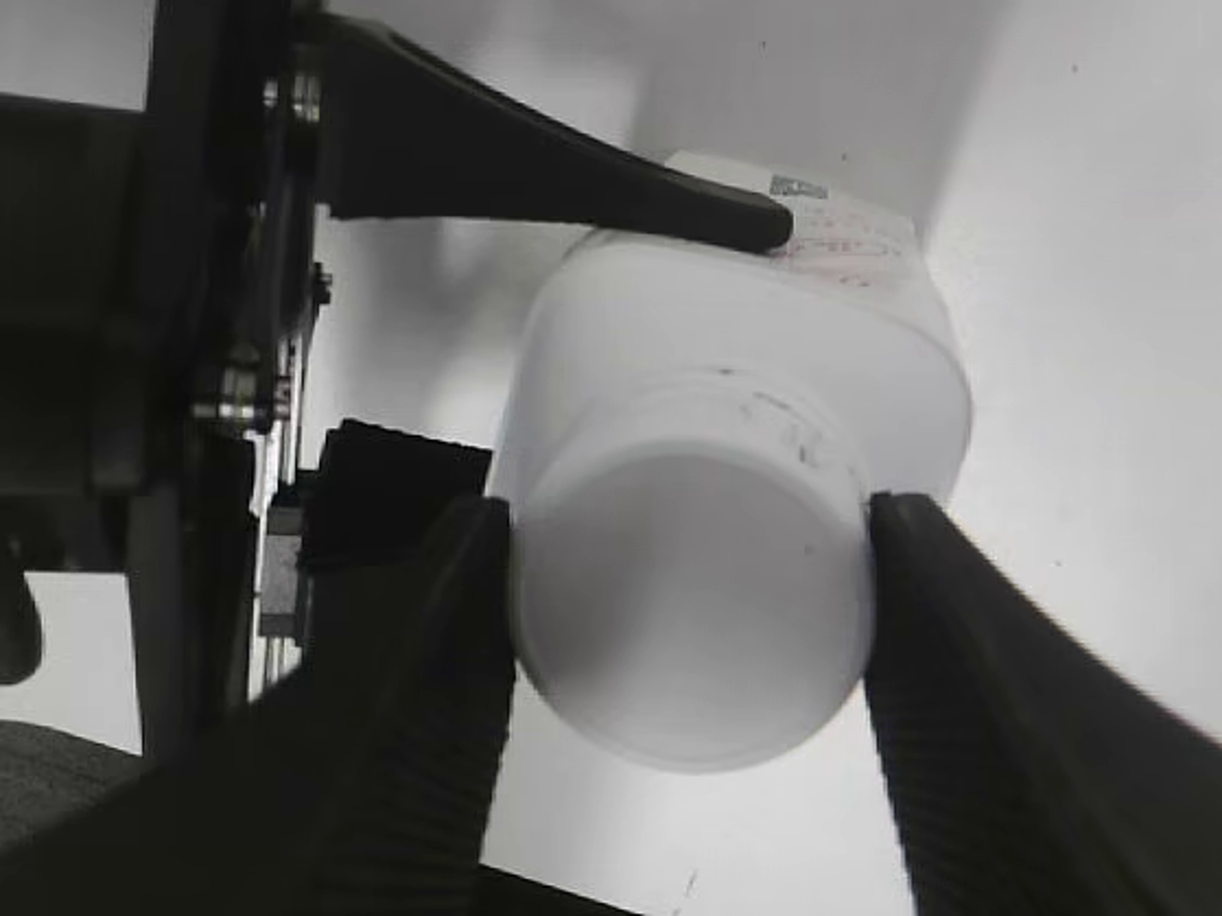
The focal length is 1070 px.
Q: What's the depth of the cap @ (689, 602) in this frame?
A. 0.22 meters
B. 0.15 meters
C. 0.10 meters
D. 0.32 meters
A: C. 0.10 meters
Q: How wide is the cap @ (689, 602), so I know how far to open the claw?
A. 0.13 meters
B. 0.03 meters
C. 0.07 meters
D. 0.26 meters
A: B. 0.03 meters
